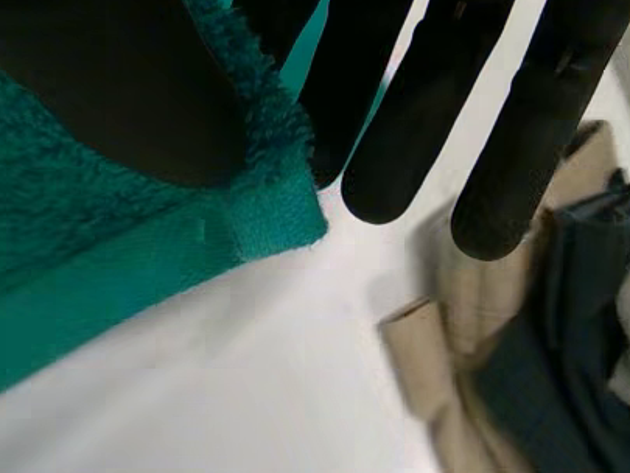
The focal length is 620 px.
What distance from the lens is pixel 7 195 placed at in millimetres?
176

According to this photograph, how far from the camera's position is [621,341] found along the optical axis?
244 millimetres

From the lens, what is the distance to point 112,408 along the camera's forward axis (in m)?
0.194

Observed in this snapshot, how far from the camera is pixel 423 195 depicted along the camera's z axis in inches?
13.30

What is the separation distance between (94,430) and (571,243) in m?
0.196

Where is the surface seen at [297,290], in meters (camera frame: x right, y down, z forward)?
(-0.007, 0.023, 0.260)

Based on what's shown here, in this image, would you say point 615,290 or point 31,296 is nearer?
point 31,296

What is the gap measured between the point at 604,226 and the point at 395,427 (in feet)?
0.413

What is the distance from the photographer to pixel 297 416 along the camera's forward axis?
0.804 feet

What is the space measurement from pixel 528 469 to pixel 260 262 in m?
0.162

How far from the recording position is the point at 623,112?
24.50 inches

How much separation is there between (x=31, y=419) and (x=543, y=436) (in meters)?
0.200

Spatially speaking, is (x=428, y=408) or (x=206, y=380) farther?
(x=428, y=408)

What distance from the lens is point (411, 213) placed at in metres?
0.326

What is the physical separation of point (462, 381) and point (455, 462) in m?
0.039

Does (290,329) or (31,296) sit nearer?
(31,296)

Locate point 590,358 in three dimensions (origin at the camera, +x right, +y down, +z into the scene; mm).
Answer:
(110, 49, 247)

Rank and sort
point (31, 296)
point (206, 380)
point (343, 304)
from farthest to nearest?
1. point (343, 304)
2. point (206, 380)
3. point (31, 296)

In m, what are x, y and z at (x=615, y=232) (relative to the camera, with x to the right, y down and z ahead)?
(0.115, -0.001, 0.236)

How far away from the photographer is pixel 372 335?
11.23 inches

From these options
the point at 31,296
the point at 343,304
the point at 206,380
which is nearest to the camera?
the point at 31,296

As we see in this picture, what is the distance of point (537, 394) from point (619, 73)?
0.493m

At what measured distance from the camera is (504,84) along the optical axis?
0.437 m
